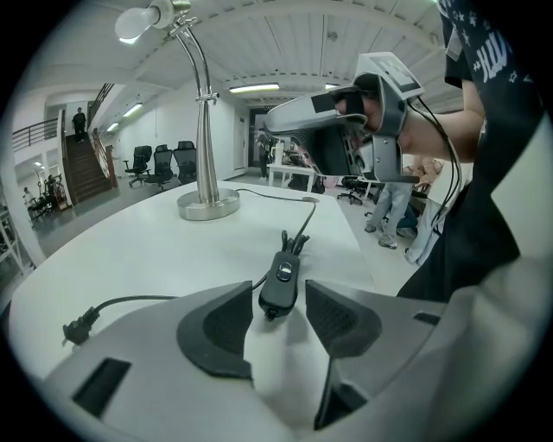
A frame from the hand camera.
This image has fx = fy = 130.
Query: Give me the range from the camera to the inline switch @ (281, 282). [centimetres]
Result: 10.0 centimetres
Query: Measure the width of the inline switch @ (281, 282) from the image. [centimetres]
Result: 2.5 centimetres
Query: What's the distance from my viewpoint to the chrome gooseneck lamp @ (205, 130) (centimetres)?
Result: 21.4 centimetres
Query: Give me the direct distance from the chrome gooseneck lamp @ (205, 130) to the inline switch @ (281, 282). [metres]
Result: 0.299 metres
